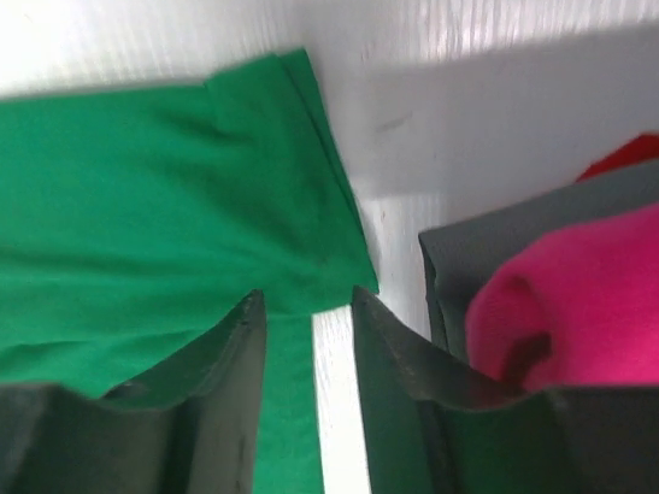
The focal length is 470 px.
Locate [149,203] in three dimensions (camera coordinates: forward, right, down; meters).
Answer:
(0.194, -0.075, -0.018)

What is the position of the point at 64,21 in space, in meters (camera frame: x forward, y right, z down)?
(0.161, -0.094, -0.080)

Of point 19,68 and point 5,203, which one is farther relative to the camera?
point 5,203

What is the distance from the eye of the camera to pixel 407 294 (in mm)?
205

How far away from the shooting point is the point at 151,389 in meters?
0.073

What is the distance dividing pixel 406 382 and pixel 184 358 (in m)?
0.043

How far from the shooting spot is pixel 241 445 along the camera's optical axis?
10.0 centimetres

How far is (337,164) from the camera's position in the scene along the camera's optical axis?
179mm

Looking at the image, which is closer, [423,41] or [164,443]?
[164,443]

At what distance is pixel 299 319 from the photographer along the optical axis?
21.6 cm

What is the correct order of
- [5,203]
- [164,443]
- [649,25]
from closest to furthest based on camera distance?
[164,443]
[649,25]
[5,203]

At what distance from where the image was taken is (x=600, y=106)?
164 millimetres

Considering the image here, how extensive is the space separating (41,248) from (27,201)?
0.074 ft

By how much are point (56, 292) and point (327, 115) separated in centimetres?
15.7

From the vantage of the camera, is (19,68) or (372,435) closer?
(372,435)

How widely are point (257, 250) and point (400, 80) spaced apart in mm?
88

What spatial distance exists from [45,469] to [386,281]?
0.175 meters

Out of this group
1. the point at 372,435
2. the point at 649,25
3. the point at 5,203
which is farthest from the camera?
the point at 5,203

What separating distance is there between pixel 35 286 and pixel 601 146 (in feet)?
0.822

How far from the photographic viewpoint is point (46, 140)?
184mm

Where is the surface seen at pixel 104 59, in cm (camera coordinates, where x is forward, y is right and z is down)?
(16.6, -8.2, -6.8)

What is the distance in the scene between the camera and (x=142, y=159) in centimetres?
18.4

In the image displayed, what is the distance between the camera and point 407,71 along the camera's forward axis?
6.38 inches
